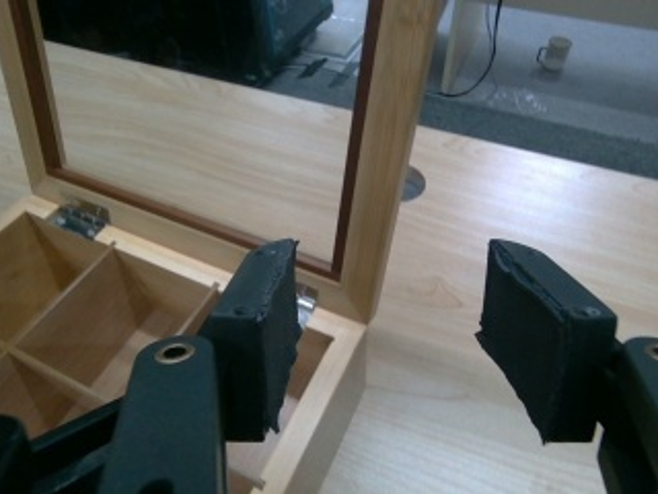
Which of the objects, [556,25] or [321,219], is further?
[556,25]

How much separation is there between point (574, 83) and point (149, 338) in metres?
1.829

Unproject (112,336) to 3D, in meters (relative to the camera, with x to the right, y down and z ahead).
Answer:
(-0.131, 0.054, 0.277)

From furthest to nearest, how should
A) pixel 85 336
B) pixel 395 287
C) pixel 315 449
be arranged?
pixel 395 287
pixel 85 336
pixel 315 449

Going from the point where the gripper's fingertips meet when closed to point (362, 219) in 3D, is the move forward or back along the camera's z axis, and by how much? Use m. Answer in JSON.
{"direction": "forward", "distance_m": 0.079}

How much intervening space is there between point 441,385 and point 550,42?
1831 mm

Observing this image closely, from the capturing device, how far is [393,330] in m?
0.291

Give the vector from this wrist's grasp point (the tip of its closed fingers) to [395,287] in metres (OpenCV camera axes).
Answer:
(0.032, 0.022, 0.202)

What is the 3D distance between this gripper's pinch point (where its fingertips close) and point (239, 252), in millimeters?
133

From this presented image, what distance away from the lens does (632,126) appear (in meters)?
1.457

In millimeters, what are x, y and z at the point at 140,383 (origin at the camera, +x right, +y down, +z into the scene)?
(-25, 18, 62)

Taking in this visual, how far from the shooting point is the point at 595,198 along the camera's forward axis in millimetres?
356

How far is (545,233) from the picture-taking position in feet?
1.103

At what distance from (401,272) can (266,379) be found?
255 millimetres

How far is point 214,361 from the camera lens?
0.067m

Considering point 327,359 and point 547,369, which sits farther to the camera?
point 327,359

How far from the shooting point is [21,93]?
25.1 centimetres

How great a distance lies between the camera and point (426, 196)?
0.369 meters

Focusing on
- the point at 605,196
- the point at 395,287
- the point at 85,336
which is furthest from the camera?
the point at 605,196

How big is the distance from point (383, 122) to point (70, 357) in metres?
0.212

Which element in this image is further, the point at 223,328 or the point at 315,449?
the point at 315,449

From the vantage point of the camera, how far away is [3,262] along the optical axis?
0.897 ft

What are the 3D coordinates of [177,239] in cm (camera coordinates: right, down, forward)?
(-8.1, -0.4, 24.5)

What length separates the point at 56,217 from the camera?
273mm

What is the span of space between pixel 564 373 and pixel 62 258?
31.5 centimetres

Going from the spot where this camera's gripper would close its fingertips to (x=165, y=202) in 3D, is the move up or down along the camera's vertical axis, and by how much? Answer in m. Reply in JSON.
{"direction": "up", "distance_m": 0.031}

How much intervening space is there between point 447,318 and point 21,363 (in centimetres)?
23.8
